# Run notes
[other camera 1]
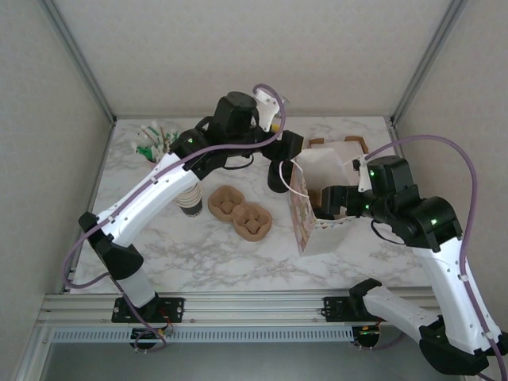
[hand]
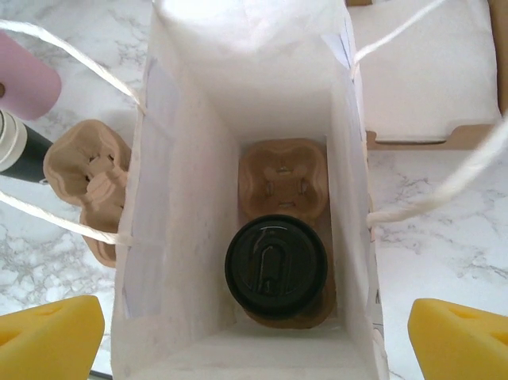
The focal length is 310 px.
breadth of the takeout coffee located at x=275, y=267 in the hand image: 0.09 metres
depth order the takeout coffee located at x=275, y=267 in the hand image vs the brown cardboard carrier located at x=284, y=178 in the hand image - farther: the brown cardboard carrier
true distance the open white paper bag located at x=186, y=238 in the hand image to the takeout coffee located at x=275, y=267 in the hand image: 0.08 metres
